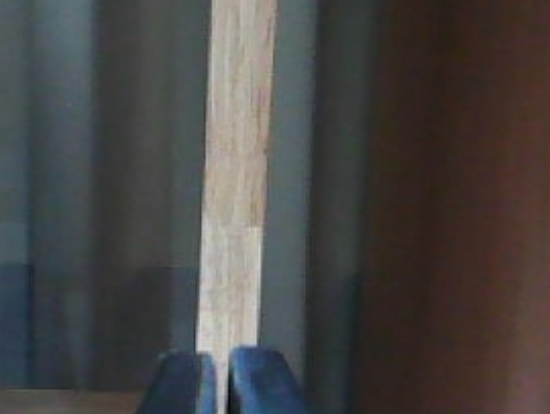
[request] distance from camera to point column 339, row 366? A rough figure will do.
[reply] around 75 cm
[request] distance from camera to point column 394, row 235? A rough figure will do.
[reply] around 68 cm
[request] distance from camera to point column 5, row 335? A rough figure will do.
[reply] around 66 cm
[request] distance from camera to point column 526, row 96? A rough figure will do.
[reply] around 45 cm
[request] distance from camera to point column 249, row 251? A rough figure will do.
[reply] around 29 cm
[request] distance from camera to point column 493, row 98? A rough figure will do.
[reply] around 49 cm
